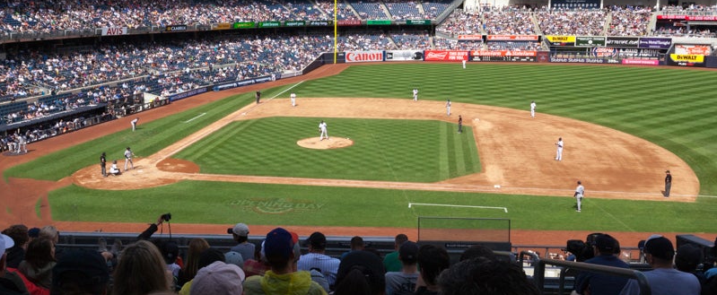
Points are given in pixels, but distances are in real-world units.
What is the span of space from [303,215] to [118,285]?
61.0ft

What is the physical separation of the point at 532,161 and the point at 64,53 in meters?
38.4

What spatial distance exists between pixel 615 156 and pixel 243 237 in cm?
2520

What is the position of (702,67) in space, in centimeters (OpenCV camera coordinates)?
(3317, -773, 6495)

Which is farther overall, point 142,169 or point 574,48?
point 574,48

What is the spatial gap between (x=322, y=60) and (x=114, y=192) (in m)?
47.7

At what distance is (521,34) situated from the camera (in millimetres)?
79729

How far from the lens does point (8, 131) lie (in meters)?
34.4

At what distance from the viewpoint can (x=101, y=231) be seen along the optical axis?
2023 cm

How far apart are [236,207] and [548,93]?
3176 cm

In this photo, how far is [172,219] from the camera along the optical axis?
22878 mm

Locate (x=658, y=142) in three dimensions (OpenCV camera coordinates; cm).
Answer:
(1496, -26, 3349)

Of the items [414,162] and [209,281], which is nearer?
[209,281]

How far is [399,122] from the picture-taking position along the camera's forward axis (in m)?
39.5

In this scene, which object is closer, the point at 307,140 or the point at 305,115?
the point at 307,140

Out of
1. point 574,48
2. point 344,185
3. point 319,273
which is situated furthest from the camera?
point 574,48

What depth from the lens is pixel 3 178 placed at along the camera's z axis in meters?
27.8

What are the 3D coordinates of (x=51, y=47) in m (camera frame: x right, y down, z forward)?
(-24.47, -7.92, 50.98)

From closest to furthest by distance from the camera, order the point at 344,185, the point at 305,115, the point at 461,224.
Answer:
1. the point at 461,224
2. the point at 344,185
3. the point at 305,115

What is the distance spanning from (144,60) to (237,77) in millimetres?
7956

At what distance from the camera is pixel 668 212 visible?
23.5 meters

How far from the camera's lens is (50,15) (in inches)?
2011

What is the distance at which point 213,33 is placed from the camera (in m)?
70.3
